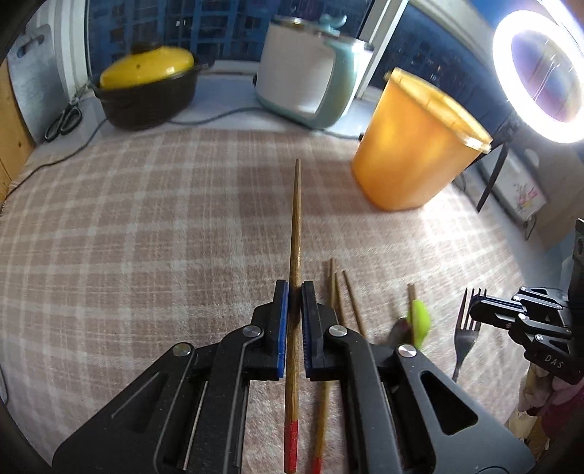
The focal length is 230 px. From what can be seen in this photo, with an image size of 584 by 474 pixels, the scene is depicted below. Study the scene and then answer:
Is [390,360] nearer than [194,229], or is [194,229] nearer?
[390,360]

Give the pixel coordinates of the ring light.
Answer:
(540, 73)

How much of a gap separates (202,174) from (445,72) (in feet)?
2.455

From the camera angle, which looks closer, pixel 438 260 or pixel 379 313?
pixel 379 313

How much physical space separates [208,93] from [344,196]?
29.2 cm

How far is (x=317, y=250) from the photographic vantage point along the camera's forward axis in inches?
8.05

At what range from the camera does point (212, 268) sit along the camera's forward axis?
170mm

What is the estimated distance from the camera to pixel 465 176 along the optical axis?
414mm

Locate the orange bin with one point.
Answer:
(412, 153)

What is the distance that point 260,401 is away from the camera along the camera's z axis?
12.5 centimetres

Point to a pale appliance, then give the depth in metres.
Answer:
[306, 77], 0.251 metres

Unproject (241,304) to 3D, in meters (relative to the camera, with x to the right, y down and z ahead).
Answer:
(-0.039, 0.056, 0.162)

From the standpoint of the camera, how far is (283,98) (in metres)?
0.289

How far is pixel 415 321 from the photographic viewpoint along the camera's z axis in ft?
0.563

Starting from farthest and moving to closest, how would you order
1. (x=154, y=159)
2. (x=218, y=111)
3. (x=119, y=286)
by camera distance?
(x=218, y=111) > (x=154, y=159) > (x=119, y=286)

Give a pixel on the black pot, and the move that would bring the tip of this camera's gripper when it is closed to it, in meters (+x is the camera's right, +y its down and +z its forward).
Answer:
(145, 94), offset (-0.176, -0.197, 0.059)

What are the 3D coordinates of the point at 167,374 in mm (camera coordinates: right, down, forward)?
(-39, 45, 52)

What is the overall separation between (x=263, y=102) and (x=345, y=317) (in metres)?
0.320

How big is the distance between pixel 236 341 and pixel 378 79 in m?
0.652

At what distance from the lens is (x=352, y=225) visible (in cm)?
23.2

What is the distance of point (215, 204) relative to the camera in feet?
0.666
